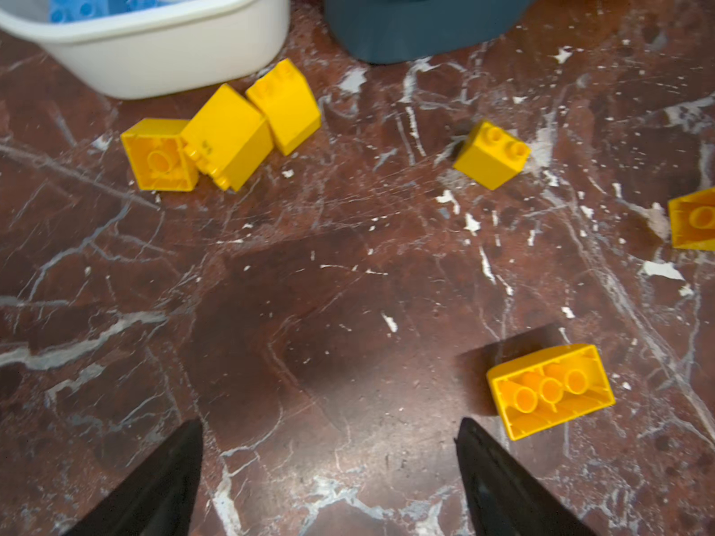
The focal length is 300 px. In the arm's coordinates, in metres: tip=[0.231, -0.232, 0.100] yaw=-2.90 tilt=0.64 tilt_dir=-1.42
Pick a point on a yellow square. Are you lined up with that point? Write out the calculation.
Yellow square: at (281, 95)
Spot straight below the gripper: (318, 380)
Gap right in the picture ≈ -0.022 m
Gap up in the picture ≈ 0.157 m
Picture right, in the arm's axes = (cos(yaw), sin(yaw)) = (cos(-2.90), sin(-2.90)) = (-0.971, -0.239)
Picture up, in the arm's axes = (-sin(yaw), cos(yaw)) = (0.239, -0.971)
Move = gap right × picture right + gap up × picture up = -0.022 × (-0.971, -0.239) + 0.157 × (0.239, -0.971) = (0.059, -0.147) m
New position = tip + move = (0.231, -0.232) + (0.059, -0.147) = (0.290, -0.379) m
Distance to move = √(0.059² + (-0.147)²) = 0.158 m
Lined up (within 0.02 m)? 0.158 ≥ 0.02, so no
